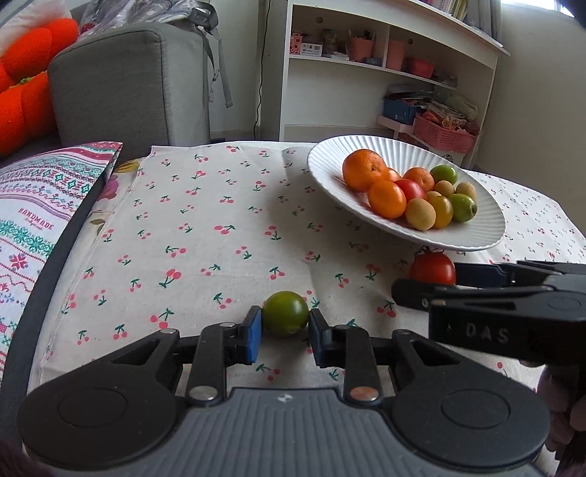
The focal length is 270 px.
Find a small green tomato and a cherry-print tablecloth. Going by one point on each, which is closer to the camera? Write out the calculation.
Small green tomato: pixel (286, 318), depth ~ 14.2 cm
Cherry-print tablecloth: pixel (205, 227), depth ~ 22.7 cm
Depths: 14.2 < 22.7
Closer to the camera: small green tomato
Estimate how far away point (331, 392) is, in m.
0.061
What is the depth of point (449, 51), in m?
0.915
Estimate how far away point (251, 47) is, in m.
0.879
